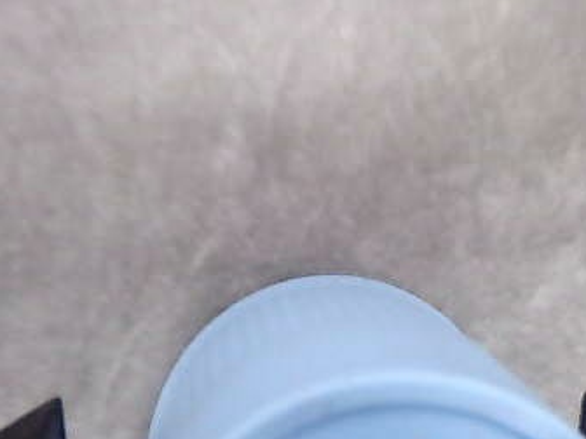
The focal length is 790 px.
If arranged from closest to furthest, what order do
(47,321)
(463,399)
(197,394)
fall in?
(463,399), (197,394), (47,321)

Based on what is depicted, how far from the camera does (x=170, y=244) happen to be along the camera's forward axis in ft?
0.627

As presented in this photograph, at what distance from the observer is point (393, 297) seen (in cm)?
18.9

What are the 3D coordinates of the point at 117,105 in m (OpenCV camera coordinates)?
(-0.043, -0.028, 0.195)

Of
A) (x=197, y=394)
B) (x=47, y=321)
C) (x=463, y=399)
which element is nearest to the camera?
(x=463, y=399)

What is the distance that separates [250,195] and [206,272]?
0.021m

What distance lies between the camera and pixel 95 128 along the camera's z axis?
194 millimetres

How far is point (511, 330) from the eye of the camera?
18.9 cm

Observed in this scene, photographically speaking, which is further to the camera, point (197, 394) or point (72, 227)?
point (72, 227)

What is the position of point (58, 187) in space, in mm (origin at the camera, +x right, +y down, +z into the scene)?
(-56, -8, 193)

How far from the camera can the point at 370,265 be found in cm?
19.1

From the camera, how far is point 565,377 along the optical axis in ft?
0.615

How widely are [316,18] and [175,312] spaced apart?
81 mm

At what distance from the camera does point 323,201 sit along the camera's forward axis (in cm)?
19.3

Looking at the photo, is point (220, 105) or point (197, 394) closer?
point (197, 394)

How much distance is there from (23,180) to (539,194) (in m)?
0.125

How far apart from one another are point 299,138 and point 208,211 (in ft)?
0.094

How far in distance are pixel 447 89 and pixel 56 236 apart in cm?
10.1

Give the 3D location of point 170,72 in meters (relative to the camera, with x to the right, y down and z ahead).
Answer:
(-0.030, -0.036, 0.196)

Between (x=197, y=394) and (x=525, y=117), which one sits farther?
(x=525, y=117)

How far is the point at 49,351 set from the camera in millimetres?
188

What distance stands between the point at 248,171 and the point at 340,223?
0.026 m

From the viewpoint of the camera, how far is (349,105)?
0.196m
